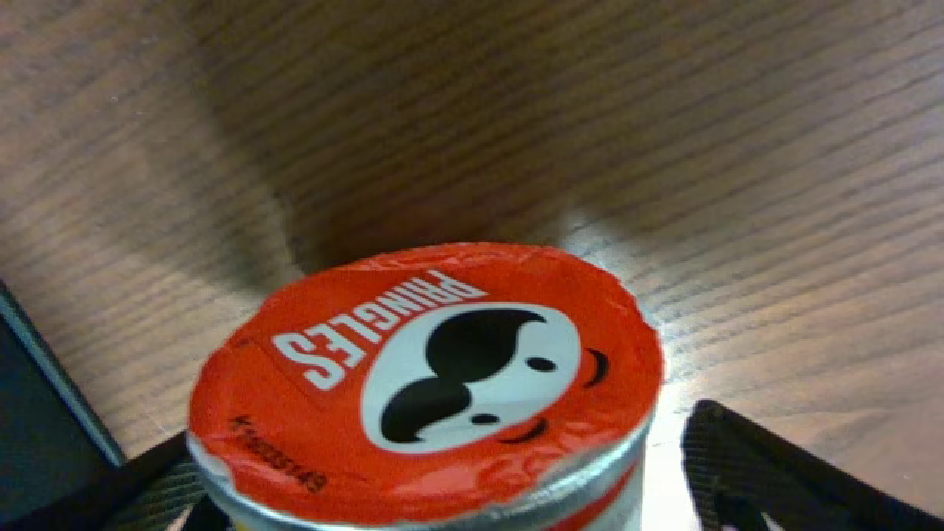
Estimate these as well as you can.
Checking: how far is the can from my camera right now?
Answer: 5.9 centimetres
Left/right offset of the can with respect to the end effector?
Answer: Left 0.5 centimetres
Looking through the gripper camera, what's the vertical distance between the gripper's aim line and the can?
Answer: Up 3.1 centimetres
